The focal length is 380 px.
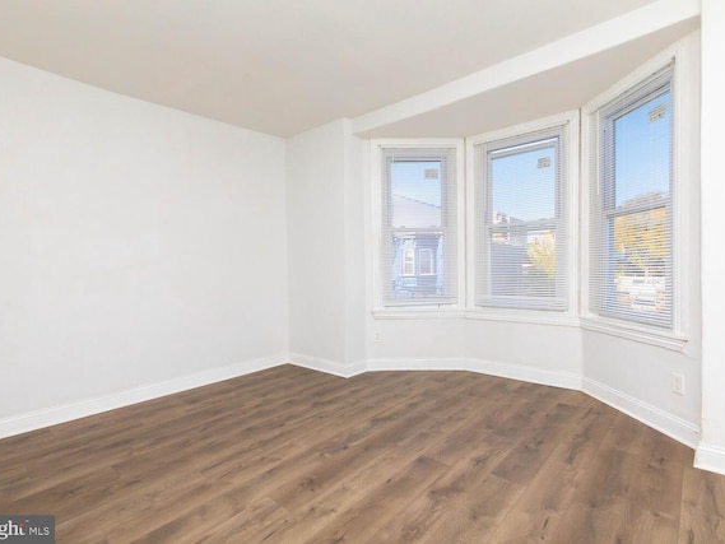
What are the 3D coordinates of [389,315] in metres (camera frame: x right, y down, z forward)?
(0.30, 0.47, 4.12)

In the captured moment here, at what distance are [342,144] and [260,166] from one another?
100 centimetres

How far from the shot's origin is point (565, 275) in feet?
11.2

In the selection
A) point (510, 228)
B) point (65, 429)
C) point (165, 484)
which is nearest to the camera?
point (165, 484)

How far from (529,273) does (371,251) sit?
1617 mm

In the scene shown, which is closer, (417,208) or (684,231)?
(684,231)

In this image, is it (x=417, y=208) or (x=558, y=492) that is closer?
(x=558, y=492)

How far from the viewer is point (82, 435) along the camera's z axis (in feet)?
8.93

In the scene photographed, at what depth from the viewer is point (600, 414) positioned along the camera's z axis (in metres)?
2.77

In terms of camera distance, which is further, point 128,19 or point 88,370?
point 88,370

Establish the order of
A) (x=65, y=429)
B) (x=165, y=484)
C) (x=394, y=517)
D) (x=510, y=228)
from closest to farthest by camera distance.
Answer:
(x=394, y=517) → (x=165, y=484) → (x=65, y=429) → (x=510, y=228)

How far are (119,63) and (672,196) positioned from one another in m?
3.91

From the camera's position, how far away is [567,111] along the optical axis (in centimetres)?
333

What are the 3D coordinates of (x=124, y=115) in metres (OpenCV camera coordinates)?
(-2.01, -1.33, 3.30)

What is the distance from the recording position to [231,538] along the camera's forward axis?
1630mm

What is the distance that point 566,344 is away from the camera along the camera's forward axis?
338 centimetres

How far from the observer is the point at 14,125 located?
2.77 m

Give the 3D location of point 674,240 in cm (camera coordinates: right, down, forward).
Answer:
(201, -21, 239)

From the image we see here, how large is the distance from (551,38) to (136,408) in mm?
4185

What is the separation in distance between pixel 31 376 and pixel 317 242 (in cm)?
257

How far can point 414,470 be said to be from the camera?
6.96 ft

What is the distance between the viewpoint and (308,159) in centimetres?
426

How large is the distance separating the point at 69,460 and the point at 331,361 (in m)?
2.24
